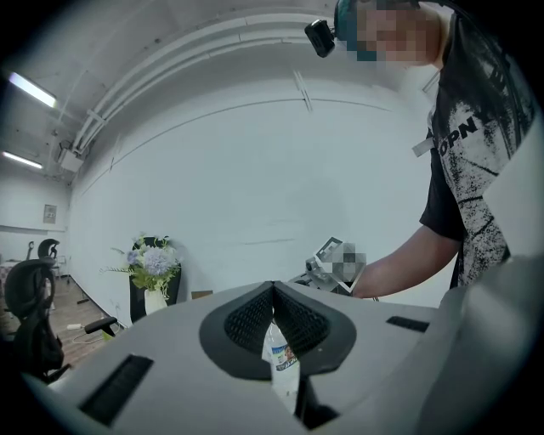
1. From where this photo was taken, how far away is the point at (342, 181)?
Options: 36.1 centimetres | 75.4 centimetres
75.4 centimetres
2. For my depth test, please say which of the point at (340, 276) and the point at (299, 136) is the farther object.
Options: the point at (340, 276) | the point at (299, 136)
the point at (299, 136)
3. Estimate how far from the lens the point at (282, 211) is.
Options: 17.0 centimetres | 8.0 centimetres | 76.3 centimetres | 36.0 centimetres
76.3 centimetres
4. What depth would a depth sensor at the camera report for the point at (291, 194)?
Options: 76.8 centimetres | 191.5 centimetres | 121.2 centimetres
76.8 centimetres
